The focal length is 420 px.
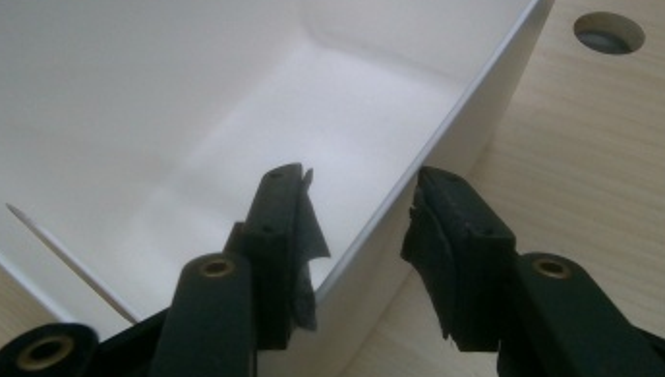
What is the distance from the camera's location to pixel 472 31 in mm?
267

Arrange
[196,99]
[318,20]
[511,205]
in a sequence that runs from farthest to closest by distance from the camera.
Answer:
[318,20]
[196,99]
[511,205]

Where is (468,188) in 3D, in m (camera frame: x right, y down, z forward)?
(0.029, 0.000, 0.090)

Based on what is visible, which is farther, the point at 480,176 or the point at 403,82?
the point at 403,82

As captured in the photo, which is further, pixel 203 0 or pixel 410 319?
pixel 203 0

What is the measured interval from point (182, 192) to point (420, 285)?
0.155 metres

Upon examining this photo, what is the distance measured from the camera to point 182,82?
0.881 ft

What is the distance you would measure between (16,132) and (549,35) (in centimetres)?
35.8

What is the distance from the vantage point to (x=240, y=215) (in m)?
0.256

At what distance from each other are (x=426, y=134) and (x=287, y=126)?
0.093 meters

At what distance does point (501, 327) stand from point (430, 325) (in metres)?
0.157

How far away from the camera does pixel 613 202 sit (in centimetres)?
25.1

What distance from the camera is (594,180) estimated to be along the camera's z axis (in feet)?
0.848

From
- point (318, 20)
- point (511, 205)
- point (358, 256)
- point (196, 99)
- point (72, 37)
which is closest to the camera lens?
point (358, 256)

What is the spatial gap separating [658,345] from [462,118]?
3.40 inches

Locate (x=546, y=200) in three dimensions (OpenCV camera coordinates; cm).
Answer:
(12.8, 0.7, 25.5)

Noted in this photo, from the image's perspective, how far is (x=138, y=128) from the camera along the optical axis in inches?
10.15

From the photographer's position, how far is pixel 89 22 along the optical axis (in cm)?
21.9

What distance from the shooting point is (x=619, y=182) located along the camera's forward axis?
0.842ft

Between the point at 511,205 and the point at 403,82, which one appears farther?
the point at 403,82

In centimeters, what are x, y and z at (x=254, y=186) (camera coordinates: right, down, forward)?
(-4.9, -0.1, 26.5)

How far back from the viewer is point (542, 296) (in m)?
0.064

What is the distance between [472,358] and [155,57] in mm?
246
